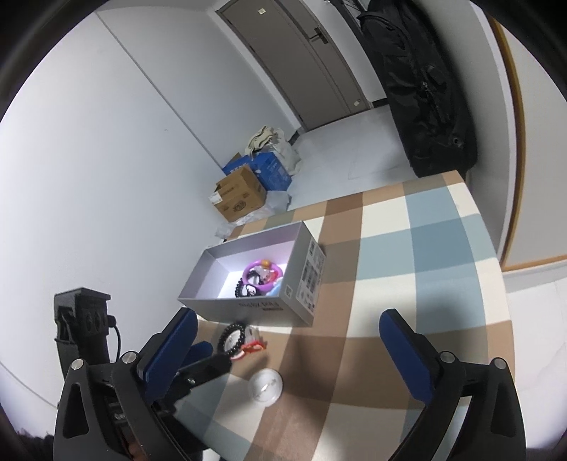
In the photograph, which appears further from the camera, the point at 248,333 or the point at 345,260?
the point at 345,260

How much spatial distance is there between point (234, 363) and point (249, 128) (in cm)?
187.2

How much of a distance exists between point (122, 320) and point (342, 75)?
2.665m

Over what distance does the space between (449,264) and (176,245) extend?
116.4 cm

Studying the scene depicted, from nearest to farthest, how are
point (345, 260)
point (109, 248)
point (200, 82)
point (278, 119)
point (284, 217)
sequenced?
point (345, 260)
point (284, 217)
point (109, 248)
point (200, 82)
point (278, 119)

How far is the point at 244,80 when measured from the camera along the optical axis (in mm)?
1674

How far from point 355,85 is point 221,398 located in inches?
99.94

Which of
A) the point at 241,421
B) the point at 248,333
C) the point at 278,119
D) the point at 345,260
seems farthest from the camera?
the point at 278,119

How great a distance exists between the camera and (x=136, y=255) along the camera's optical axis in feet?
2.828

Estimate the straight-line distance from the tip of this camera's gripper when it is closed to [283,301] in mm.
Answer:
52

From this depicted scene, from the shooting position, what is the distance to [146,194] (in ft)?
3.030

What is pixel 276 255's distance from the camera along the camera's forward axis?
11.46 inches

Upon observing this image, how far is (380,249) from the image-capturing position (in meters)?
0.229

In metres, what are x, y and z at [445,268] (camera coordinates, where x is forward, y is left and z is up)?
(0.166, -0.146, -0.020)

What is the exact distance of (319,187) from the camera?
1280 millimetres

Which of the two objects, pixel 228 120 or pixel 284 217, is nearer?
pixel 284 217

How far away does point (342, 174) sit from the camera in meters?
1.251

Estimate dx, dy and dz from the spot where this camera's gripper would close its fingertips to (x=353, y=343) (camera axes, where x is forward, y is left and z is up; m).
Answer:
(0.045, -0.056, -0.049)

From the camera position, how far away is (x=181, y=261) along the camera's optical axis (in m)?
1.068

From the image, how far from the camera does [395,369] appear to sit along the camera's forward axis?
5.39 inches

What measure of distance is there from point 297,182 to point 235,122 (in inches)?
28.93

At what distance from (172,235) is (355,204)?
102.2 cm

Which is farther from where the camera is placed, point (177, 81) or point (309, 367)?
point (177, 81)

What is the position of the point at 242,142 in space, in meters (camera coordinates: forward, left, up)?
(1.579, 0.373, 0.830)

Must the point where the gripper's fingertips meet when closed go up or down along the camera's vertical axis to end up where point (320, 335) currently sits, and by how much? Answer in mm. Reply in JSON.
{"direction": "down", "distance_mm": 50}

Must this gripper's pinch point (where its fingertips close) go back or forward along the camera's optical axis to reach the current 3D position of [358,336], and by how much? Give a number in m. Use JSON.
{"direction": "forward", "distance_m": 0.047}

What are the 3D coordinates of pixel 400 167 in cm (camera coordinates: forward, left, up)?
(98.9, -58.6, 41.2)
